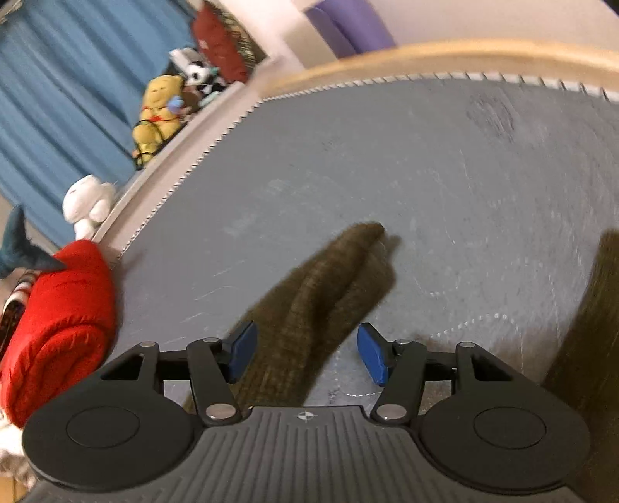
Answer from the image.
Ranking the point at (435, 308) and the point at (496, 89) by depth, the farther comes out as the point at (496, 89).
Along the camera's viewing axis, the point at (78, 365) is 528 mm out.
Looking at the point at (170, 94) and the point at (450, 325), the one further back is the point at (170, 94).
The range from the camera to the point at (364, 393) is 188 mm.
